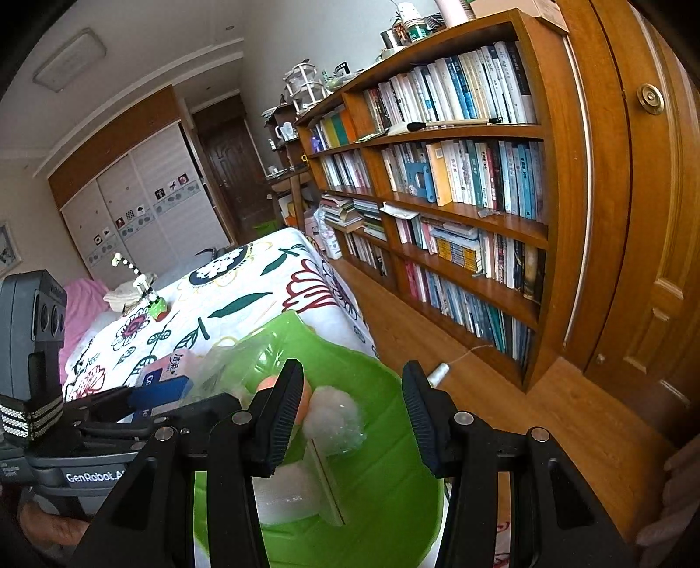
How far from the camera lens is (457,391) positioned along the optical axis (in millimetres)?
906

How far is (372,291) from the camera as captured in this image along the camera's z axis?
5.302ft

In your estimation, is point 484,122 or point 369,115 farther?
point 369,115

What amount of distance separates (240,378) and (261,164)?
555.2 centimetres

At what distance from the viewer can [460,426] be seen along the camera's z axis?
0.07m

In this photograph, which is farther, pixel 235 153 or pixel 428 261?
pixel 235 153

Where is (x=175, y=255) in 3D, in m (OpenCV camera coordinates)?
(-2.409, -0.563, 3.125)

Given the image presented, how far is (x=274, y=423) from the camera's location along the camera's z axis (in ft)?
0.25

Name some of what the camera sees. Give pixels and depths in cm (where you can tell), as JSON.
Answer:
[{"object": "sponge", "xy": [267, 385]}, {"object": "wooden floor", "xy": [438, 332], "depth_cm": 118.8}, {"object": "basin", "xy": [385, 463], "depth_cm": 14.7}, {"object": "flat white pack", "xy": [285, 494], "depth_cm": 11.7}, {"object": "white fluffy pompom", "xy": [333, 413], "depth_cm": 15.7}]

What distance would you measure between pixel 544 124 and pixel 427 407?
0.55 m

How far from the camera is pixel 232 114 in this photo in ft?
12.39

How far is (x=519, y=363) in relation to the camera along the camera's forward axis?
0.84 m

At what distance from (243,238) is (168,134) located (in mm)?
1913

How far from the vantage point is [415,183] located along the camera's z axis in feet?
3.03

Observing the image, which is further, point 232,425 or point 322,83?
point 322,83

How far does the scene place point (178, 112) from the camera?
7.792ft

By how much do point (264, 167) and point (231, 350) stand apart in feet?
17.76

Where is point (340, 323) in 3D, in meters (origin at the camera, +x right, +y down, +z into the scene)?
(-0.011, 0.030, 0.290)
